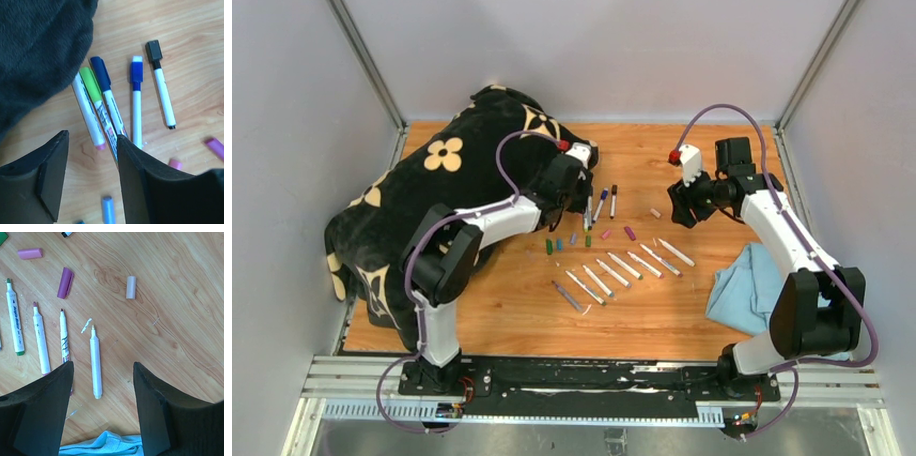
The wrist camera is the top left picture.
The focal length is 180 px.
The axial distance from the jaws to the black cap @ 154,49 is 10.9cm.
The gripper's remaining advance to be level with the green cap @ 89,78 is 8.2cm.
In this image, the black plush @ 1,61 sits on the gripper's left.
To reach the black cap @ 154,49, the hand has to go right.
